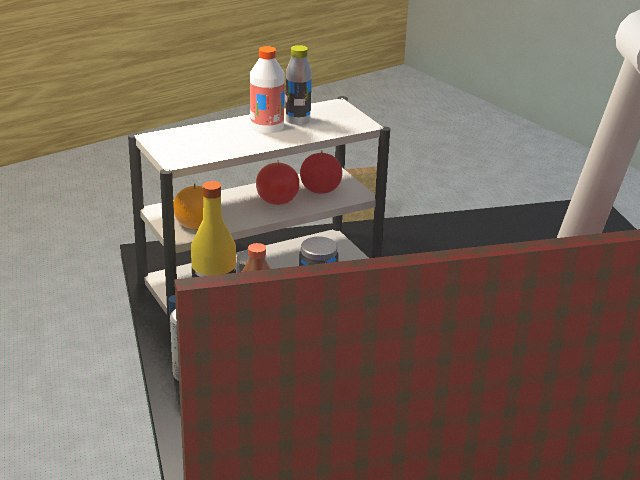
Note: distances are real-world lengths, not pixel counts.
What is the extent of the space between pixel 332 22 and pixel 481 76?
767 millimetres

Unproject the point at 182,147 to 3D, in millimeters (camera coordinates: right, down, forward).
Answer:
(-240, -161, 1836)

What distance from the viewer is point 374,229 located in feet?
6.663

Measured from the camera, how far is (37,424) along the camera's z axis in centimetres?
295.4

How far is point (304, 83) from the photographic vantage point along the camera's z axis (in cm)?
189.7

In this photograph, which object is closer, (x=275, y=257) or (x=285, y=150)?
(x=285, y=150)

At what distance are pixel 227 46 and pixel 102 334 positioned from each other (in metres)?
1.889

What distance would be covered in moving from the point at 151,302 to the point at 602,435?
1.018 m

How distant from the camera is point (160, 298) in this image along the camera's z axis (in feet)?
6.395

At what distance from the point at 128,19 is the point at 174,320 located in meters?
2.971

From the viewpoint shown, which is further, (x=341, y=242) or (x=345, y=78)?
(x=345, y=78)

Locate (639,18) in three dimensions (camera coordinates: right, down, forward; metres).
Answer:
(0.443, -0.307, 1.460)

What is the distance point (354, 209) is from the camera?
1.986 m

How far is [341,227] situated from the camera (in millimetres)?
2192

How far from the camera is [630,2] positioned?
4.288m

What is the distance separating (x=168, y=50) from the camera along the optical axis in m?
4.606

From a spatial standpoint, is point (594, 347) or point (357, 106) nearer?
point (594, 347)
